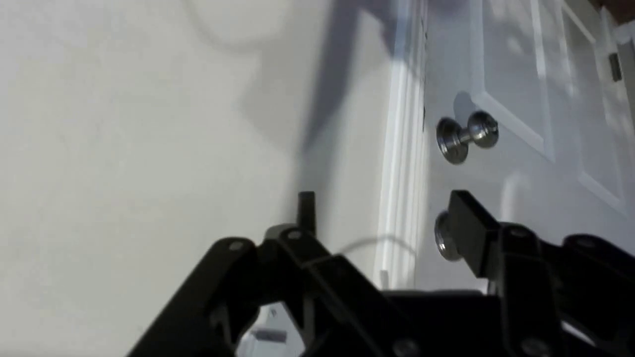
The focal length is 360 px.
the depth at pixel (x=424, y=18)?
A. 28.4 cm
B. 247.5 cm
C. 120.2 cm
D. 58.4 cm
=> D
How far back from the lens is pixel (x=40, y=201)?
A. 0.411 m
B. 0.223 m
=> B
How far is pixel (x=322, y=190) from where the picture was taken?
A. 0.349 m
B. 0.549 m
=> A
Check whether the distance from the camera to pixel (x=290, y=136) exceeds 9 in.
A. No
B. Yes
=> B
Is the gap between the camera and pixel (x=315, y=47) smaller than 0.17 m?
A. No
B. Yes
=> A
